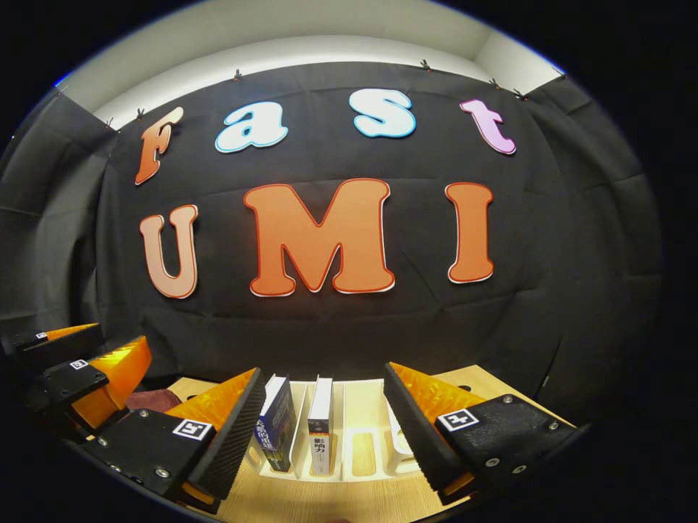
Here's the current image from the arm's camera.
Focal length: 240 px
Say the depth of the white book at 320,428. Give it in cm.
23.9 centimetres.
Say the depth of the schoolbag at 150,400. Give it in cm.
31.8 centimetres.
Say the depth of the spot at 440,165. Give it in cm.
58.1 centimetres.
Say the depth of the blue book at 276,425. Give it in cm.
27.2 centimetres.
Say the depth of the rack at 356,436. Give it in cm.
40.8 centimetres.
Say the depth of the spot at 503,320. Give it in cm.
63.4 centimetres.
